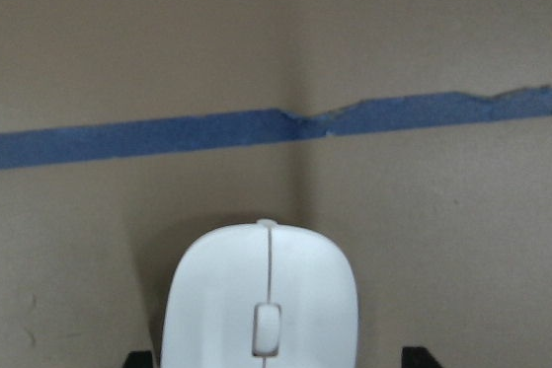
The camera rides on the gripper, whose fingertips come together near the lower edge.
[request] How far into the scene is the mouse, counting from the camera? A rough figure will do.
[reply] about 13 centimeters
[request] If the end effector should aim straight at the mouse, what in-plane move is needed? A rough figure will do.
[reply] left by 1 centimeter, up by 2 centimeters
